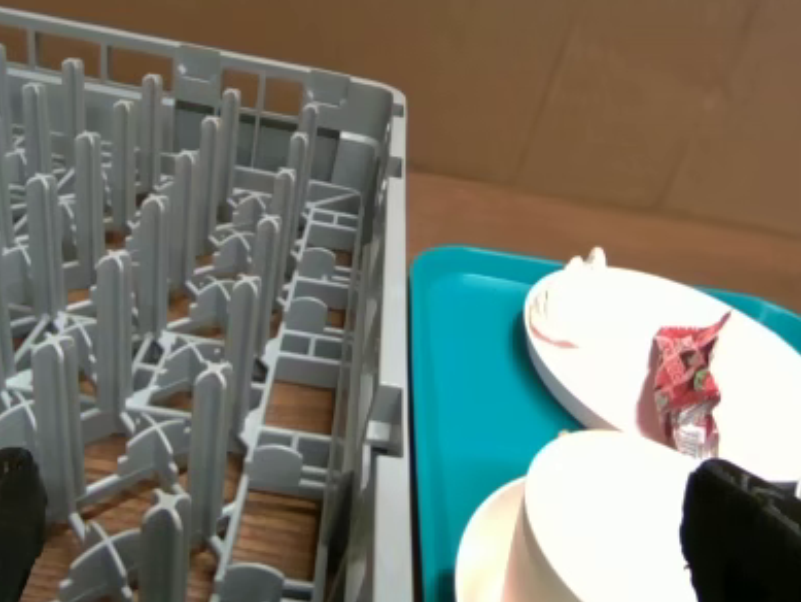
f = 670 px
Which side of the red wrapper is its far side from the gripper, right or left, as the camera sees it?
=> right
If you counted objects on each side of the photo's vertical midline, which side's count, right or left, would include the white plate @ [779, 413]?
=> right
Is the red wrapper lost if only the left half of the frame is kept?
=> yes
